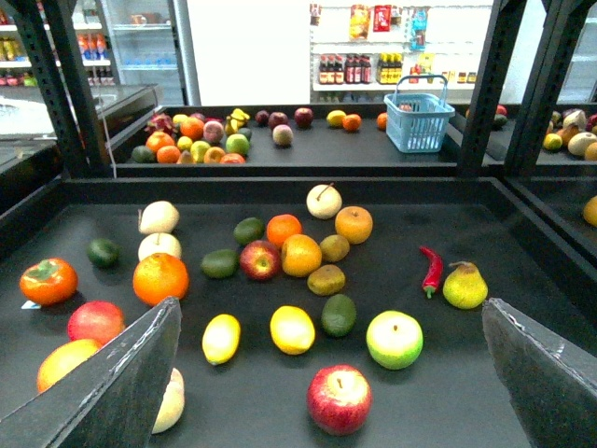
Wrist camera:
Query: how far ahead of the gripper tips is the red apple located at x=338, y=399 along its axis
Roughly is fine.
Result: 21 cm.
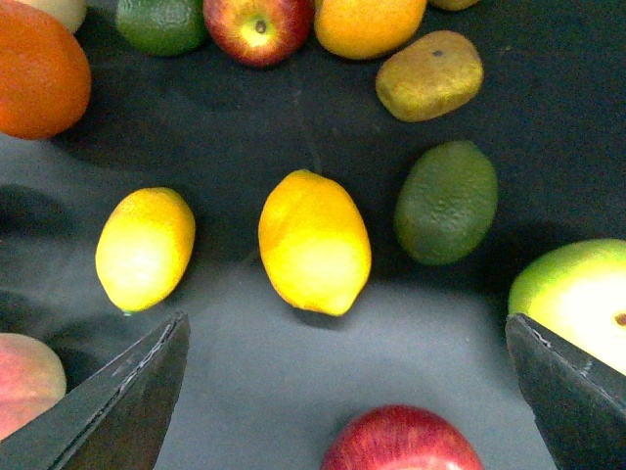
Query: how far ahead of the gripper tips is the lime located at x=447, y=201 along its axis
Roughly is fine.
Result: 12 cm.
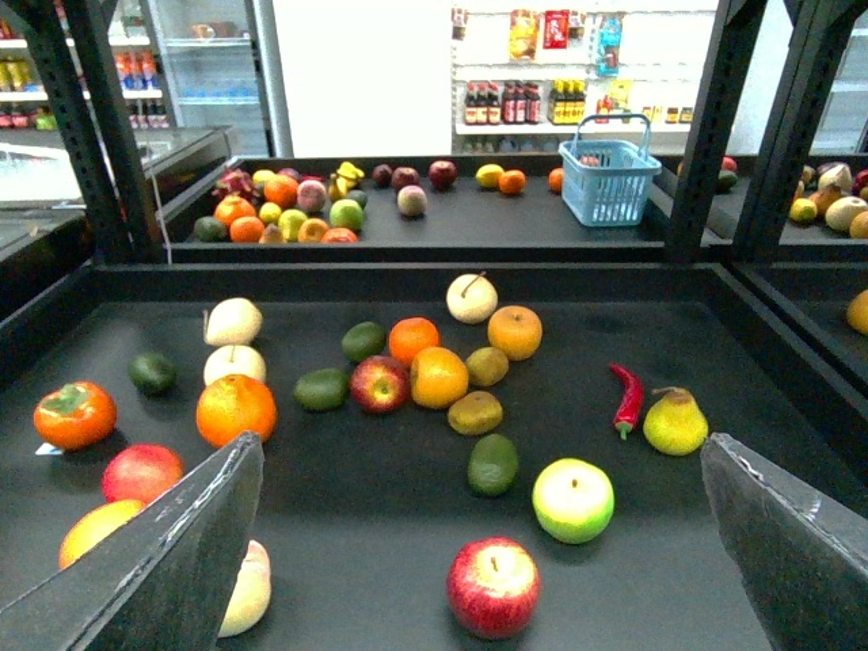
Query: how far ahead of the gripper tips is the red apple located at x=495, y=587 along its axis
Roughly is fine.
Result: 21 cm.
